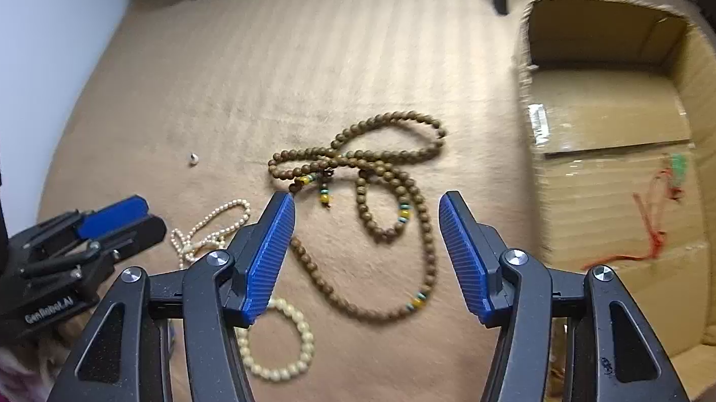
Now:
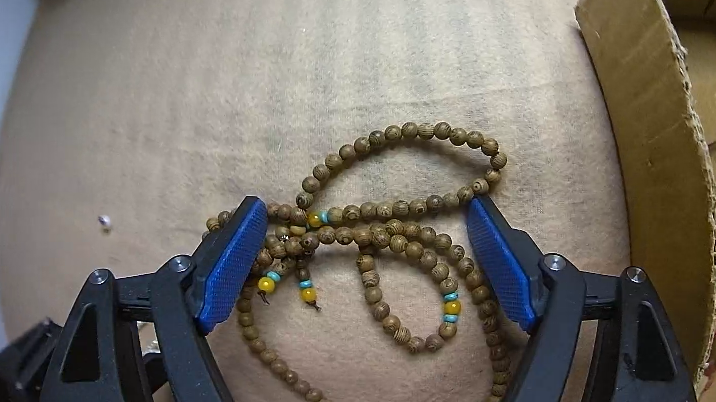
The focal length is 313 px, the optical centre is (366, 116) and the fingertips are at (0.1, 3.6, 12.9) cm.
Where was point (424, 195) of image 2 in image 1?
[398, 150]
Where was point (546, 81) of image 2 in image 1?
[483, 98]
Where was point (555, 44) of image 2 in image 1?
[497, 78]
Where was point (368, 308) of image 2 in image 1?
[357, 210]
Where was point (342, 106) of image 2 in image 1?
[364, 102]
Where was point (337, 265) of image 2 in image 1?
[345, 184]
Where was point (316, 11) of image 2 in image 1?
[358, 50]
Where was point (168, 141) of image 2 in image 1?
[255, 113]
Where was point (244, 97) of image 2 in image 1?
[309, 93]
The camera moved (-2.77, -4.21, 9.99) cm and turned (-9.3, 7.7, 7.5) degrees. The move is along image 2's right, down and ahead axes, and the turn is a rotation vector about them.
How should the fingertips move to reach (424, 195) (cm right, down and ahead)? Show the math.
In image 1: (398, 150)
Lens distortion: small
Corrected for the turn = (398, 150) rotated by (9.3, -7.7, -7.5) degrees = (357, 97)
Disparity in y = 97 − 195 = -98 px
Pixels from centre = 97 − 116 = -19 px
Depth = (focal length × move down − pixels from centre × move ahead) ÷ disparity = (313 × (-4.21) − (-19) × 9.99) ÷ (-98) = (-1317.73 − (-189.81)) ÷ (-98) = -1127.92 ÷ (-98) = 11.5 cm
Right of the camera = (x − centre x) × depth ÷ focal length = (424 − 366) × 11.5 ÷ 313 = 2.1 cm
Down from the camera = (y − centre y) × depth ÷ focal length = (195 − 116) × 11.5 ÷ 313 = 2.9 cm
From the fingertips = (right, down, depth) − fingertips = (2.1, 2.9, 11.5) − (0.1, 3.6, 12.9) = (2.0, -0.7, -1.4) cm
Between the fingers? maybe
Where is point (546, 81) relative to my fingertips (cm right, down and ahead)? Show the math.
In image 1: (483, 98)
Lens distortion: too large to triangulate
Estimated depth ≈ 12.0 cm
Right of the camera ≈ 7.9 cm
Down from the camera ≈ -1.5 cm
From the fingertips = (right, down, depth) − fingertips = (7.9, -1.5, 12.0) − (0.1, 3.6, 12.9) = (7.8, -5.1, -0.9) cm
Between the fingers? no
